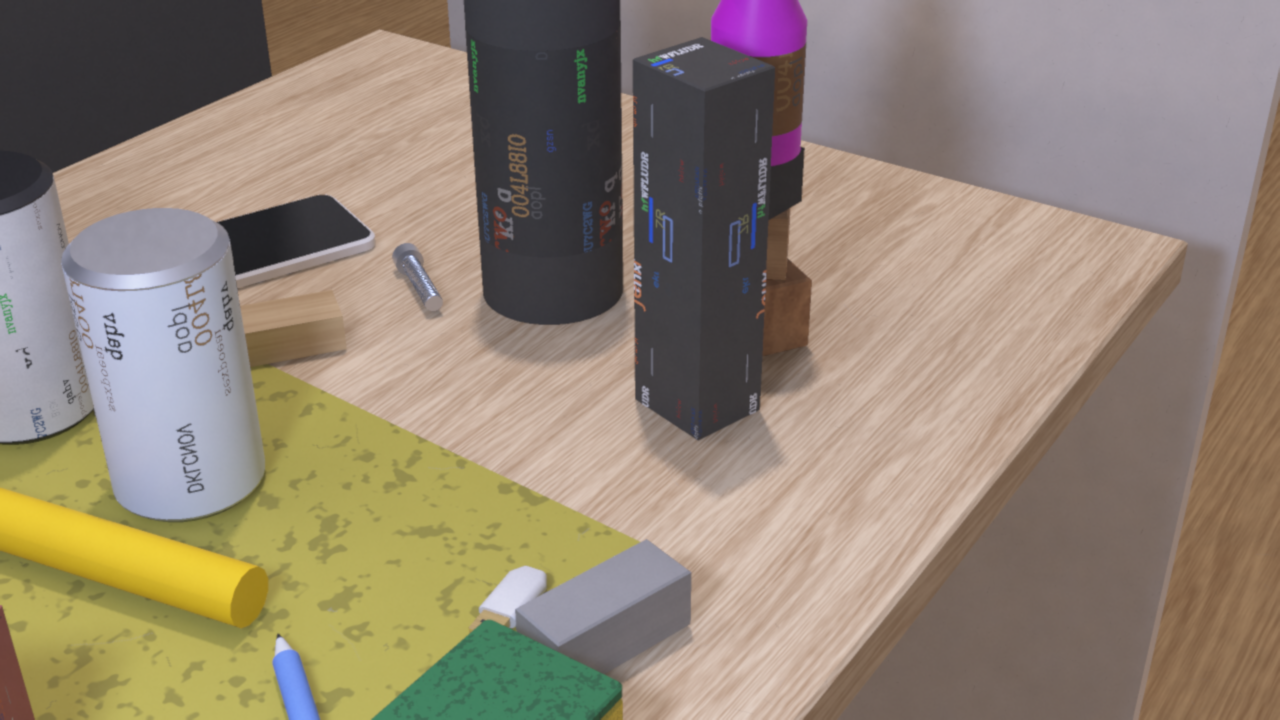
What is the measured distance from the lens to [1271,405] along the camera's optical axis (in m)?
2.21

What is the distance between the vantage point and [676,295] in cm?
70.3

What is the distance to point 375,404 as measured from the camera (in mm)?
759

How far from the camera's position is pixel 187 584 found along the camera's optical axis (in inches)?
24.20

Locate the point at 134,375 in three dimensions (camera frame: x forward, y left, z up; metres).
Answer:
(0.636, 0.203, -0.006)

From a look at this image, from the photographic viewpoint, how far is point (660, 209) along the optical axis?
27.17 inches

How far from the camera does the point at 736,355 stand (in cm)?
72.3

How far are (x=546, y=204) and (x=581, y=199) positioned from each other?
0.058ft

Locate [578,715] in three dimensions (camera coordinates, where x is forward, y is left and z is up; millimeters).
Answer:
(533, 21, -120)

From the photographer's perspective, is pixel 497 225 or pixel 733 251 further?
pixel 497 225

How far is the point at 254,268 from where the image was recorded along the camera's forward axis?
856mm

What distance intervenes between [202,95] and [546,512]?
690mm

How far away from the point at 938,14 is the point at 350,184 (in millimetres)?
392

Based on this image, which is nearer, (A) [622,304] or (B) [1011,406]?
(B) [1011,406]

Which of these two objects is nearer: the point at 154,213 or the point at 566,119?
the point at 154,213

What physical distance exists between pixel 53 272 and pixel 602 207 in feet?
0.86

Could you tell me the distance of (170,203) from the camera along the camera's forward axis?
94.1 cm
